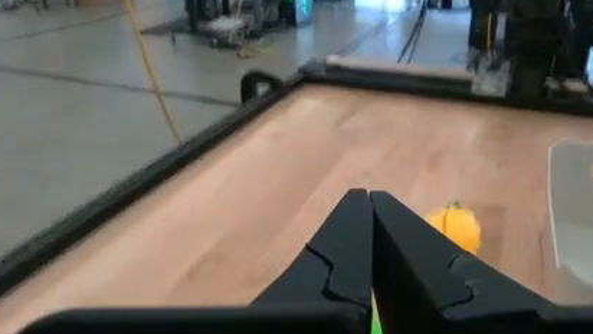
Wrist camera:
| fingertip-to-yellow fruit displacement | Right: 8.5 centimeters; down: 13.3 centimeters; forward: 22.4 centimeters. |
